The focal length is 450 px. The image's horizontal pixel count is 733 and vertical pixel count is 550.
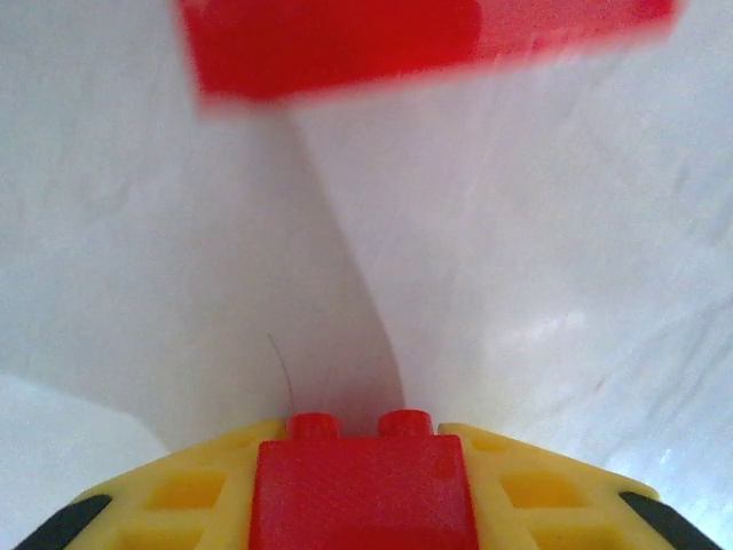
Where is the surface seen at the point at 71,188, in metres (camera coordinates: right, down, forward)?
(-0.047, -0.014, 0.073)

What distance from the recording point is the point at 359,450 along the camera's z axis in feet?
0.224

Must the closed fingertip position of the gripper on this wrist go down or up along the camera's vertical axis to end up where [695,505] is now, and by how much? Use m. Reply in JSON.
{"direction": "down", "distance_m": 0.023}

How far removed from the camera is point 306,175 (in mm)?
76

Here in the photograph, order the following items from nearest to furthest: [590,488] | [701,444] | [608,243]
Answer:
[590,488] < [608,243] < [701,444]

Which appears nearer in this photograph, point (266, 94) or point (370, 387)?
point (266, 94)

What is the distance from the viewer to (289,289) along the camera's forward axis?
0.083 m

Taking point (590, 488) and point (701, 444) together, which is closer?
point (590, 488)

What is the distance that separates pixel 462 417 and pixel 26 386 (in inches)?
3.40

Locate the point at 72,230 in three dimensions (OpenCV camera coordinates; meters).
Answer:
(-0.048, -0.008, 0.075)

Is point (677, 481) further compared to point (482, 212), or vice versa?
point (677, 481)

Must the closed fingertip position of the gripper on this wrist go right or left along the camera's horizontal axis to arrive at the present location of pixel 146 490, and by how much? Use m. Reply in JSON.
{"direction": "left", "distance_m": 0.032}

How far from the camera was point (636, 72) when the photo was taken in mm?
75

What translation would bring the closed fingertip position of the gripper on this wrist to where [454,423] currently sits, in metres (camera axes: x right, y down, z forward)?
(0.018, -0.006, -0.005)

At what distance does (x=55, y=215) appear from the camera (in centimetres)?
7.4

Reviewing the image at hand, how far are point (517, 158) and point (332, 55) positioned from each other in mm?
36

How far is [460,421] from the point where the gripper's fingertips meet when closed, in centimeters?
2.2

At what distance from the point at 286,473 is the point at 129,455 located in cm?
4.5

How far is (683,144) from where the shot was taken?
80 millimetres

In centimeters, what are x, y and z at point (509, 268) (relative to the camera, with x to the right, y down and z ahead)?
(2.8, -0.1, 8.5)

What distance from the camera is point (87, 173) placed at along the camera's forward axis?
0.237ft

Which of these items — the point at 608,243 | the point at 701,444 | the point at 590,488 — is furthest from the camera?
the point at 701,444

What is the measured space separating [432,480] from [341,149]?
0.054 m

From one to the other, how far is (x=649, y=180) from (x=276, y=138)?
68mm

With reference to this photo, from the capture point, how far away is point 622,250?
0.086 meters

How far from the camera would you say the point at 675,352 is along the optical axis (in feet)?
0.314

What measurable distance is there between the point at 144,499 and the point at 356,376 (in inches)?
1.66
